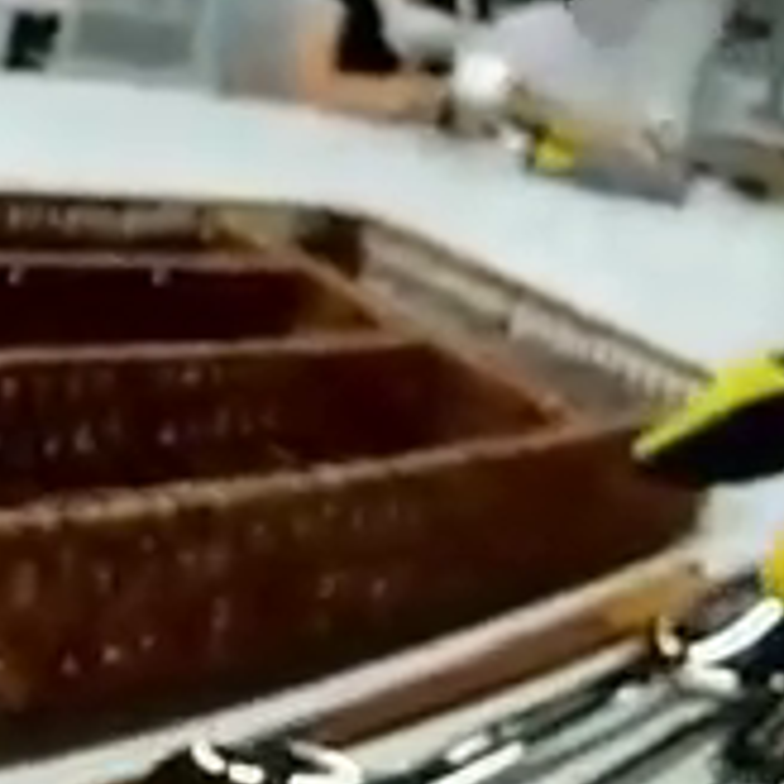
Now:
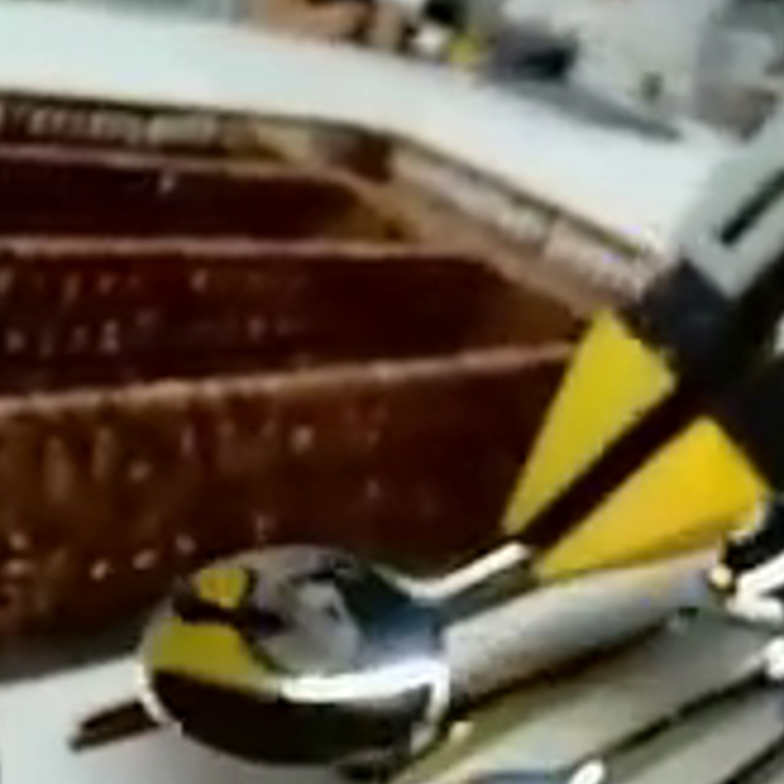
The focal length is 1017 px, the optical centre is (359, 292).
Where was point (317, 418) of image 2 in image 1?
[270, 519]
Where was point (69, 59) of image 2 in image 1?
[57, 144]
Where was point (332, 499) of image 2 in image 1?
[288, 593]
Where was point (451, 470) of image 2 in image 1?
[404, 560]
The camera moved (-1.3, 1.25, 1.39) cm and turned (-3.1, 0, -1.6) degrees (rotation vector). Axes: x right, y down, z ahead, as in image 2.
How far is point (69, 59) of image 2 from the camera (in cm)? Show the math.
In image 1: (57, 144)
Lens distortion: too large to triangulate
Estimated depth: about 76.9 cm
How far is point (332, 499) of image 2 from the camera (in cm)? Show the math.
In image 1: (288, 593)
Lens distortion: too large to triangulate
Estimated depth: about 21.9 cm
